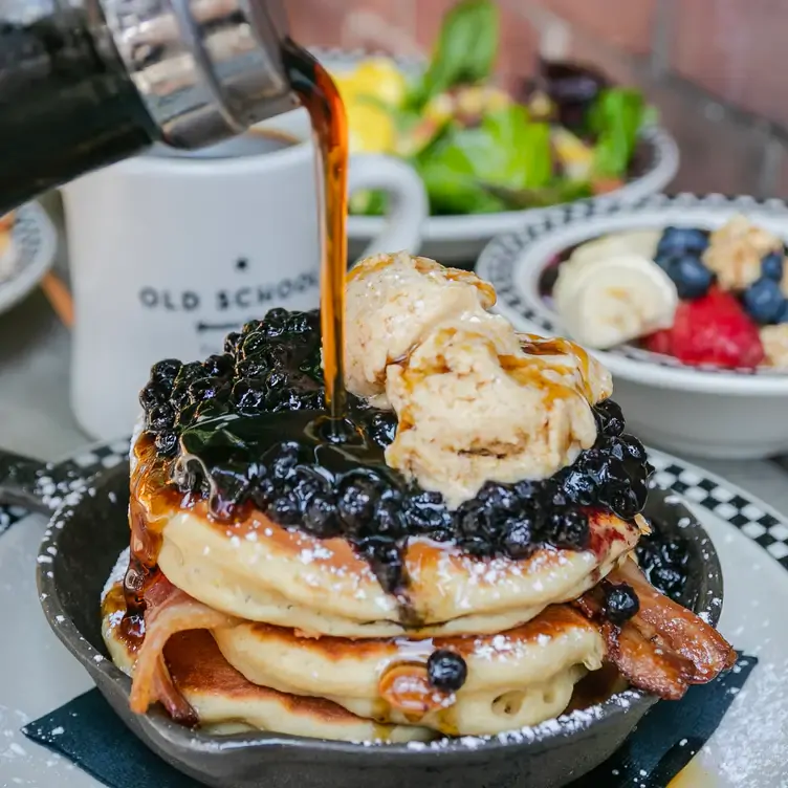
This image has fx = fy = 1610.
Ranking the white bowl seen at [490, 225] and the white ceramic mug seen at [199, 255] by distance from the camera, which comes out farther? Tell me briefly.
It would be the white bowl.

the banana slice seen at [613, 299] how wide
(Unit: cm) Tell me briefly.
I'd say 3.0 centimeters.

The pancake seen at [351, 586] — how long is it (cm)? Tell me briefly.
Around 10.3 centimeters long.

Along its longest axis, how long is the white ceramic mug seen at [199, 255] (cm)? Tell me briefly.
It's 11.0 centimeters long.

depth check: the pancake seen at [351, 586] vs the banana slice seen at [613, 299], which is farther
Tell me briefly.
I think the banana slice.

Depth reading at the strawberry seen at [710, 333] (cm)? Tell me briefly.
Looks like 53.1 centimeters.

length the strawberry seen at [710, 333] please
(Unit: cm) Tell me briefly.
My estimate is 3.8 centimeters.

